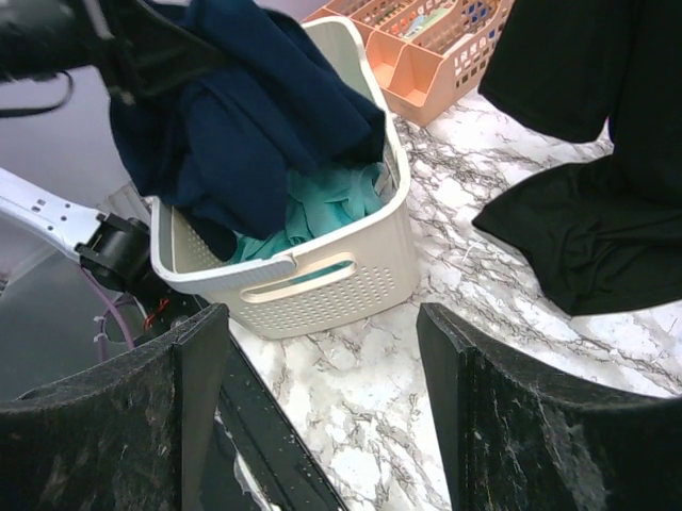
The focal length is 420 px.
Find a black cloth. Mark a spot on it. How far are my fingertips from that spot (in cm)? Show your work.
Where the fingertips would meet: pixel (323, 308), depth ~ 14.9 cm
Black cloth: pixel (211, 146), depth ~ 35.7 cm
Ahead = object depth - fingertip depth = 35.7 - 14.9 = 20.8 cm
Right of the fingertips ~ -10.5 cm
Down from the fingertips ~ -11.3 cm
Total distance = sqrt(ahead**2 + right**2 + down**2) = sqrt(20.8**2 + (-10.5)**2 + (-11.3)**2) = 25.9 cm
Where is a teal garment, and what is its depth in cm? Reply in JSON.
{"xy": [335, 197], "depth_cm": 51.5}
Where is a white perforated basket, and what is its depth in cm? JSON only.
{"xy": [377, 277], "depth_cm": 44.3}
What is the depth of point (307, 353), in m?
0.52
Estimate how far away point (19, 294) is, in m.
0.73
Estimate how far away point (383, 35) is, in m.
0.70
